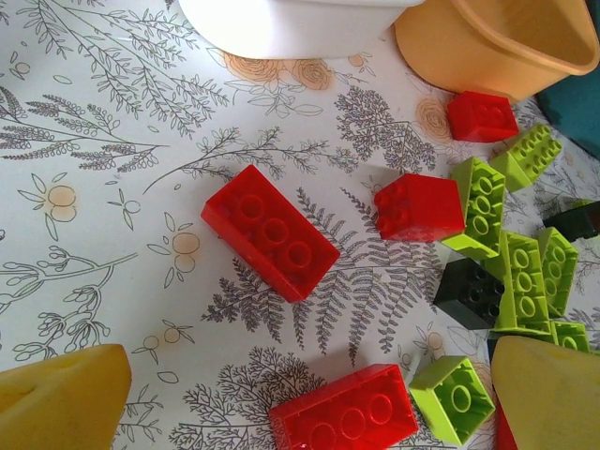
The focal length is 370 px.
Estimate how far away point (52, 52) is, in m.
0.181
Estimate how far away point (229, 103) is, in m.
0.213
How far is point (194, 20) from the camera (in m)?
0.202
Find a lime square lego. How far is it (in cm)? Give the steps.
Position in the image: (452, 398)
Endpoints: (424, 416), (482, 383)
Span in pixels = √((482 − 424)² + (416 − 383)²) = 67 px
Actual span ≈ 3.6 cm
Depth = focal length × actual span / span in pixels = 370 × 3.6 / 67 = 19.9 cm
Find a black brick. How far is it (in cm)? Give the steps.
Position in the image: (469, 292)
Endpoints: (453, 318), (487, 272)
Span in pixels = √((487 − 453)² + (318 − 272)²) = 57 px
Actual span ≈ 3.4 cm
Depth = focal length × actual span / span in pixels = 370 × 3.4 / 57 = 22.1 cm
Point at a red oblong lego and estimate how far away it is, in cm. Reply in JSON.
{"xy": [344, 412], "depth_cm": 16.2}
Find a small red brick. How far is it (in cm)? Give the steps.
Position in the image: (481, 116)
Endpoints: (447, 116), (514, 116)
Span in pixels = 514 − 447 = 67 px
Actual span ≈ 5.2 cm
Depth = focal length × actual span / span in pixels = 370 × 5.2 / 67 = 28.7 cm
